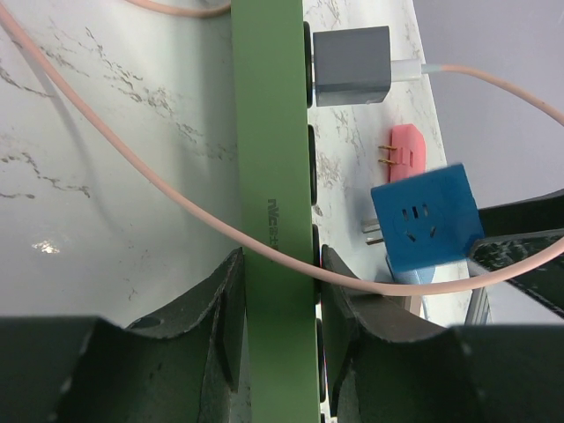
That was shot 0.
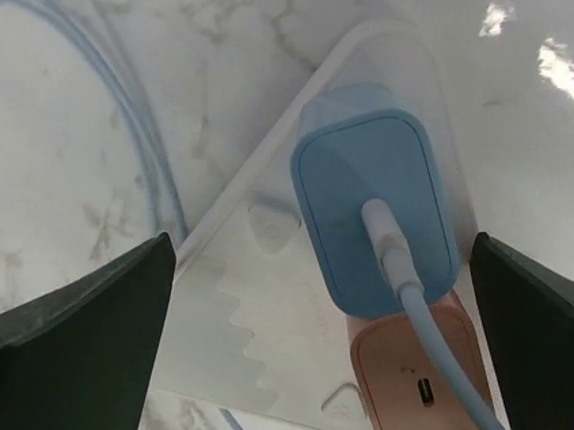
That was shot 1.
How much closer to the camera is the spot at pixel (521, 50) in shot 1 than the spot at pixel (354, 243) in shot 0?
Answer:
11.0 centimeters.
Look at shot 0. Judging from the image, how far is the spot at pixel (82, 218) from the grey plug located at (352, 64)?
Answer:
Approximately 12.2 centimeters.
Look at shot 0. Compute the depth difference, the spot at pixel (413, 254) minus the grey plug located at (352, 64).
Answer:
Approximately 7.8 centimeters.
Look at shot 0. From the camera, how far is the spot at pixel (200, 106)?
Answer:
Approximately 15.6 centimeters.
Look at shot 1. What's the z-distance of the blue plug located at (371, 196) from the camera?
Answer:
Approximately 12.7 centimeters.
